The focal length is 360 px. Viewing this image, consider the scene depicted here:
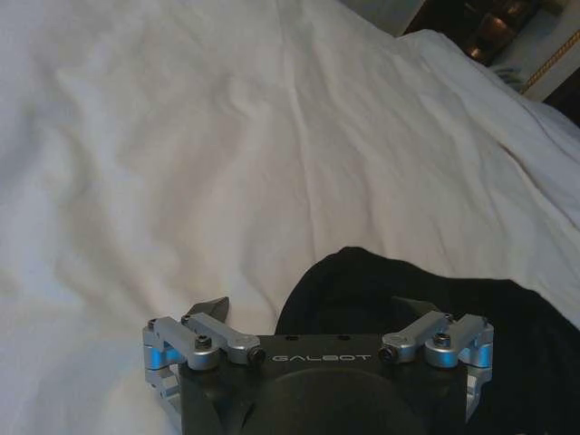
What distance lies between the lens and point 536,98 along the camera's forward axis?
1.96 metres

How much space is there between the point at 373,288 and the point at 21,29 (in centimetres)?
34.2

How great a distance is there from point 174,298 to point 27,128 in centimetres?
14.9

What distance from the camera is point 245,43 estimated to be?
0.50 metres

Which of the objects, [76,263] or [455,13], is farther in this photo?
[455,13]

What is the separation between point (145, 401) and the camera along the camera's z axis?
160 millimetres

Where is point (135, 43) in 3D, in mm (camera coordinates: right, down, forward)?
(-158, -182, 360)

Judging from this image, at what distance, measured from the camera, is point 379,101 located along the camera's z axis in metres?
0.63

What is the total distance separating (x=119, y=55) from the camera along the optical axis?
328 millimetres

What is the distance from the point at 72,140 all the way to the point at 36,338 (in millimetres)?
141

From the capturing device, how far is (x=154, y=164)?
0.873ft

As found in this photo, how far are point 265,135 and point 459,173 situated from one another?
0.37 metres

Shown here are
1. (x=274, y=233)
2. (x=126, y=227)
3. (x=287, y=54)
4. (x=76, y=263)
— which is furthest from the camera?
(x=287, y=54)

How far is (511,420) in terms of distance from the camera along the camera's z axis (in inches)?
9.99

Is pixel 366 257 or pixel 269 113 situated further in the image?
pixel 269 113

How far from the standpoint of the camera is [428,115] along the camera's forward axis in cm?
72.5

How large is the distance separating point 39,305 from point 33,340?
0.02 meters

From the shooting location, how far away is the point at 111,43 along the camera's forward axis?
33.5 cm

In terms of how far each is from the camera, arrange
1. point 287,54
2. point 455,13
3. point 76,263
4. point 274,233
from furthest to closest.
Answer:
1. point 455,13
2. point 287,54
3. point 274,233
4. point 76,263

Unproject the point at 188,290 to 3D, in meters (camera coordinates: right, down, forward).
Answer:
(-0.062, 0.041, 0.213)

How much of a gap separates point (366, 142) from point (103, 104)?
0.32 m

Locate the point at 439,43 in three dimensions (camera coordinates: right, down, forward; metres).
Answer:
(0.560, -0.674, 1.343)

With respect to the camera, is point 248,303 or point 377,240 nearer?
point 248,303
